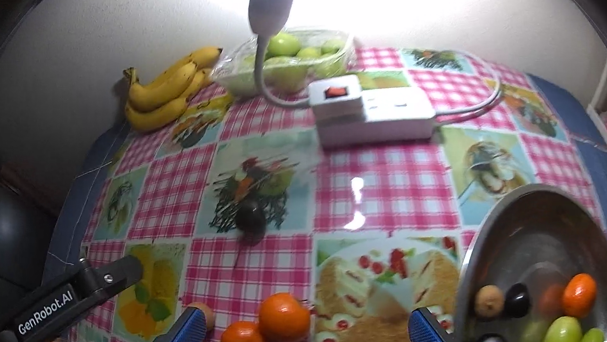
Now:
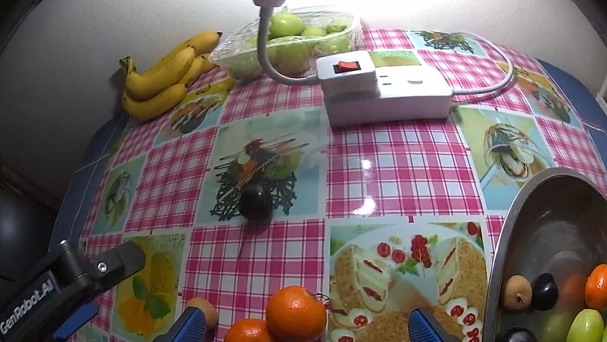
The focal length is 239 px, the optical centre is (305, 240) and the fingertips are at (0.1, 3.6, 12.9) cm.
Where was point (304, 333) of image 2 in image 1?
[291, 333]
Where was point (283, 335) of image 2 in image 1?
[272, 335]
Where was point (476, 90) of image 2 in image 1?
[460, 109]
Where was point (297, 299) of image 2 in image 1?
[285, 303]
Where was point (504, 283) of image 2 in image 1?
[476, 293]
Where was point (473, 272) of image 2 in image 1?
[447, 282]
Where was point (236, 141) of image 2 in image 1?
[234, 158]
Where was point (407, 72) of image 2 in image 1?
[394, 95]
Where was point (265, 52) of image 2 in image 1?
[261, 77]
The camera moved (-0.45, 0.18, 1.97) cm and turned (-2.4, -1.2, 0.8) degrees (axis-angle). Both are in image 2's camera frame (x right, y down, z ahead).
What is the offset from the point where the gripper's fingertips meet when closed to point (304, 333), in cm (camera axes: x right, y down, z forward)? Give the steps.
Match in image 1: (291, 333)
Lens distortion: too large to triangulate
Depth by eye ≈ 12.2 cm
Right of the camera ≈ -0.1 cm
Down from the camera ≈ 5.0 cm
Offset = (right, down, depth) - fingertips = (-0.1, 5.0, 12.2) - (0.1, 3.6, 12.9) = (-0.2, 1.4, -0.7) cm
If I closed now, would that point be between the fingertips? maybe
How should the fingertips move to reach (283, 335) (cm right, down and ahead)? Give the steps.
Match in image 1: (272, 335)
Lens distortion: too large to triangulate
Depth by eye ≈ 12.6 cm
Right of the camera ≈ -1.3 cm
Down from the camera ≈ 5.3 cm
Offset = (right, down, depth) - fingertips = (-1.3, 5.3, 12.6) - (0.1, 3.6, 12.9) = (-1.4, 1.7, -0.3) cm
If I closed now, would that point be between the fingertips? maybe
